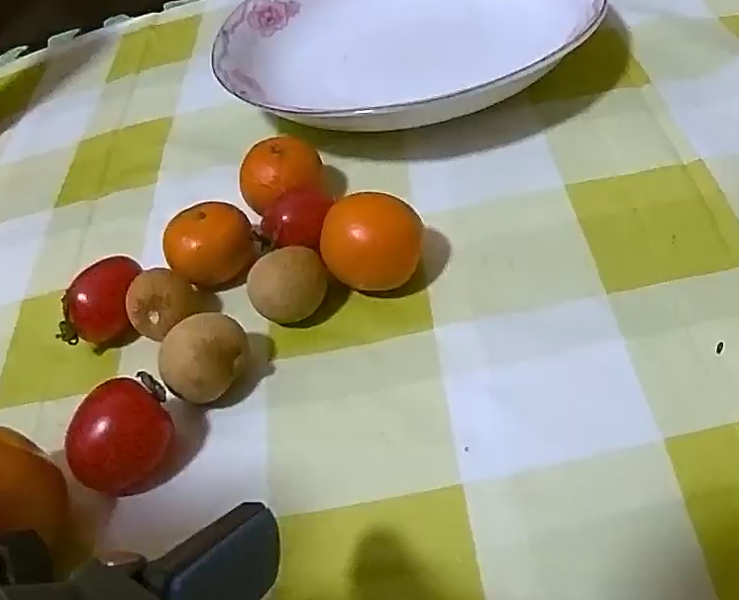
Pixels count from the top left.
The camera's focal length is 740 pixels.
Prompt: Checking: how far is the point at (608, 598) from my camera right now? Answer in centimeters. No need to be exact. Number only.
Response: 16

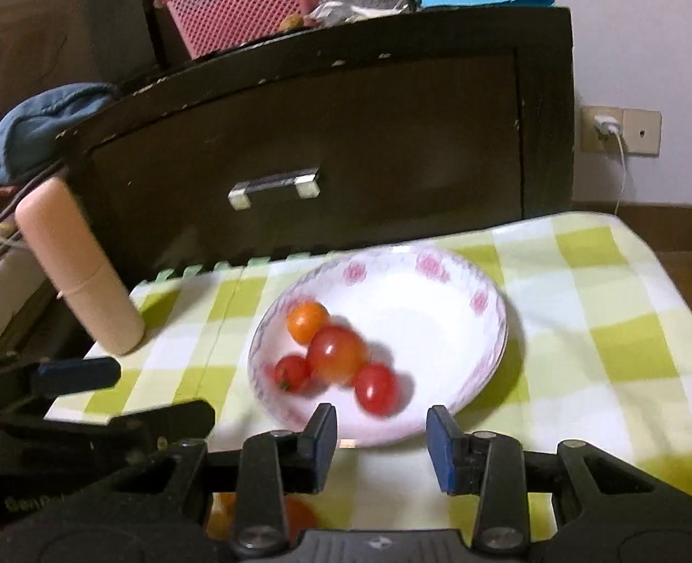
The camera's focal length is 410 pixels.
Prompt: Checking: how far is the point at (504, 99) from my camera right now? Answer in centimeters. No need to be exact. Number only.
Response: 30

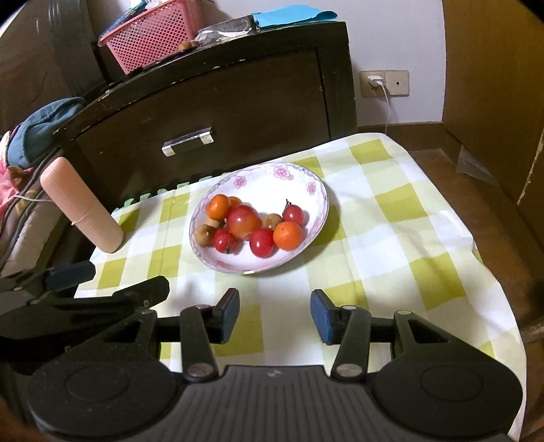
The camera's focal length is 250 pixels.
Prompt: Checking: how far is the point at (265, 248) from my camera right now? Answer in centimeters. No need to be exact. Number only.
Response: 29

